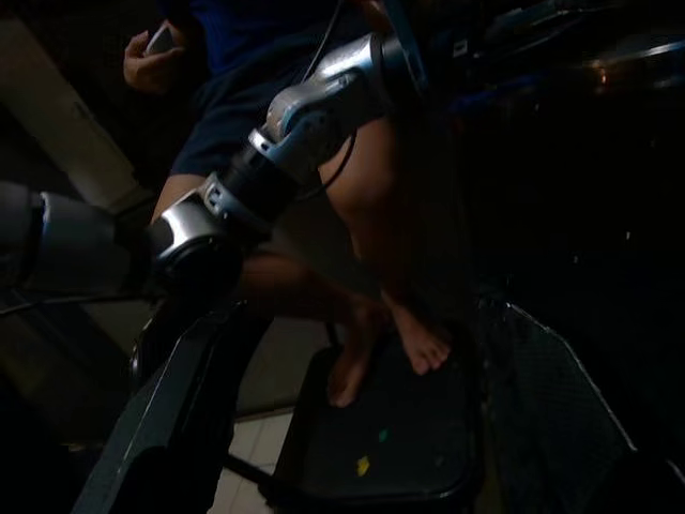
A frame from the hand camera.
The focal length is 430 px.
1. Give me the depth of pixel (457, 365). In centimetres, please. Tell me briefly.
Pixel (457, 365) is at a depth of 77.9 centimetres.
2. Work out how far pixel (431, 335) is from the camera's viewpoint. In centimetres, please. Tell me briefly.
The depth of pixel (431, 335) is 83.4 centimetres.
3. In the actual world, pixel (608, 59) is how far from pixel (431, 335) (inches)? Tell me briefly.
The distance from pixel (608, 59) to pixel (431, 335) is 22.4 inches.
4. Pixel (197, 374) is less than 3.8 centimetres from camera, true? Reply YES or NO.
NO
